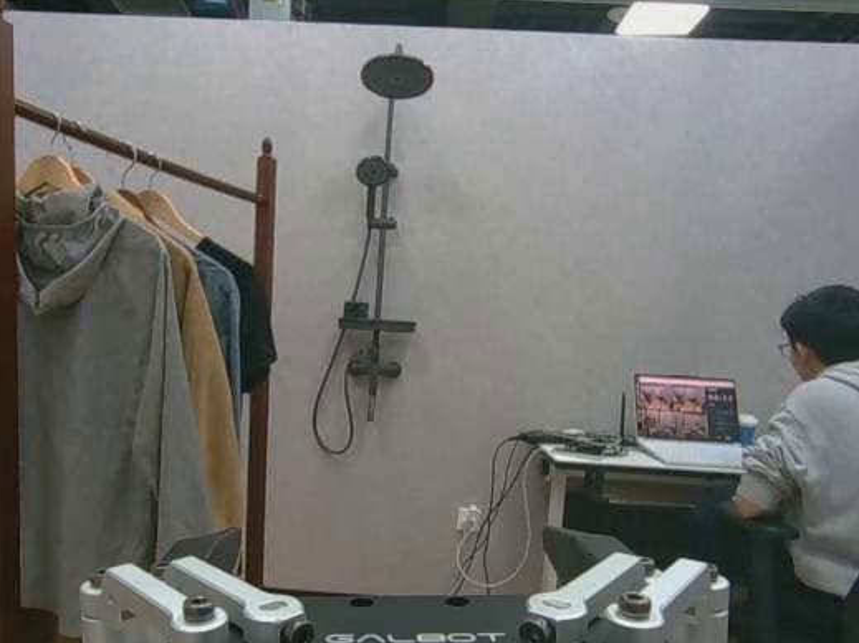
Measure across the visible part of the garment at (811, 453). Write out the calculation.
True size: about 46.0 cm
Opposite edges: (811, 381), (811, 587)
Apparent size = 587 - 381 = 206 px
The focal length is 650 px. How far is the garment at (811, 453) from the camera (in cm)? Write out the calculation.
Depth = focal length * true size / apparent size = 650 * 46.0 / 206 = 145.1 cm
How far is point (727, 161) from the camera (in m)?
2.290
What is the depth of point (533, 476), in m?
2.408
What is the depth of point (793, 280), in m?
2.322
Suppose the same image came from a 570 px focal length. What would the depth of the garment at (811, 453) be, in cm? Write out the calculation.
Depth = focal length * true size / apparent size = 570 * 46.0 / 206 = 127.3 cm
